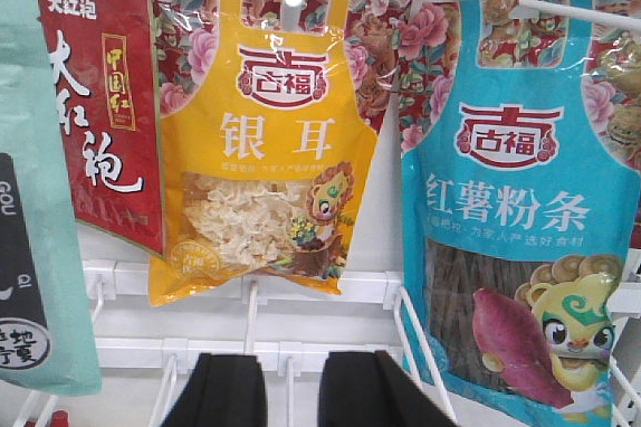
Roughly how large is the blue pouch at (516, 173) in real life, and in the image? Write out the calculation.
Physical span ≈ 31.9 cm
Edges: (490, 406), (532, 31)
Span in the image = √((532 - 490)² + (406 - 31)²) = 377 px
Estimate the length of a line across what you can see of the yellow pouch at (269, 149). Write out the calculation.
Physical span ≈ 17.0 cm
Edges: (161, 141), (371, 158)
Span in the image = √((371 - 161)² + (158 - 141)²) = 211 px
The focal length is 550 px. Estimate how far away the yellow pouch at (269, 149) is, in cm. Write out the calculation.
Distance from the camera = focal length × physical span / span in the image = 550 × 17.0 / 211 = 44.3 cm
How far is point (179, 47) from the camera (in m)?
0.375
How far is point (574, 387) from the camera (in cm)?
45.5
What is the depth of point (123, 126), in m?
0.403
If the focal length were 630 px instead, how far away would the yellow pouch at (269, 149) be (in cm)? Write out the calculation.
Distance from the camera = focal length × physical span / span in the image = 630 × 17.0 / 211 = 50.8 cm
